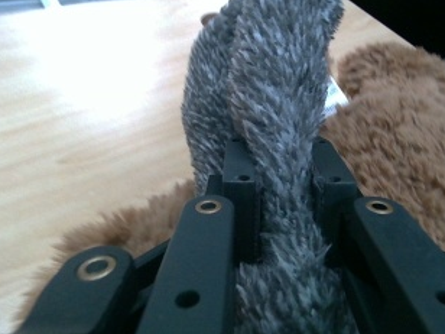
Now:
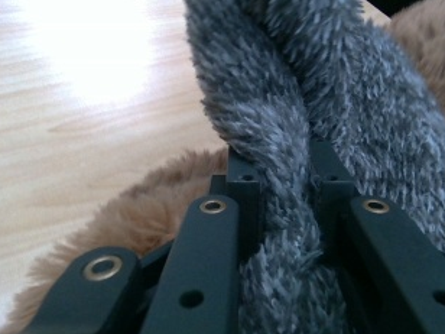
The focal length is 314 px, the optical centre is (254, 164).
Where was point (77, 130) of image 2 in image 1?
[84, 160]
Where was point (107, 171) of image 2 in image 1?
[114, 198]
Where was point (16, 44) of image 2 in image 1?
[23, 78]
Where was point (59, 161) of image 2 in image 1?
[69, 191]
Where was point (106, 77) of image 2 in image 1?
[108, 105]
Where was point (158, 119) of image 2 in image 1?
[159, 143]
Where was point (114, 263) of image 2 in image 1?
on the gripper
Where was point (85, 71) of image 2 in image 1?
[89, 101]
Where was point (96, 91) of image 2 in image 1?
[100, 120]
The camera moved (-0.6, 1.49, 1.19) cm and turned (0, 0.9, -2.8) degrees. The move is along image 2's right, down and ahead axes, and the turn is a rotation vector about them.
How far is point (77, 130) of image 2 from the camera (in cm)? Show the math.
Match in image 1: (84, 160)
Lens distortion: small
With the camera's turn undone = (84, 160) rotated by (0, -0.9, 2.8) degrees = (78, 151)
Disparity in y = 151 − 130 = 21 px
Pixels from centre = 151 − 164 = -13 px
Depth = (focal length × move down − pixels from centre × move ahead) ÷ disparity = (314 × 1.49 − (-13) × 1.19) ÷ 21 = (467.86 − (-15.47)) ÷ 21 = 483.33 ÷ 21 = 23.0 cm
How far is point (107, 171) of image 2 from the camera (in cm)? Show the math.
Match in image 1: (114, 198)
Lens distortion: small
With the camera's turn undone = (114, 198) rotated by (0, -0.9, 2.8) degrees = (107, 191)
Disparity in y = 191 − 171 = 20 px
Pixels from centre = 191 − 164 = 27 px
Depth = (focal length × move down − pixels from centre × move ahead) ÷ disparity = (314 × 1.49 − 27 × 1.19) ÷ 20 = (467.86 − 32.13) ÷ 20 = 435.73 ÷ 20 = 21.8 cm
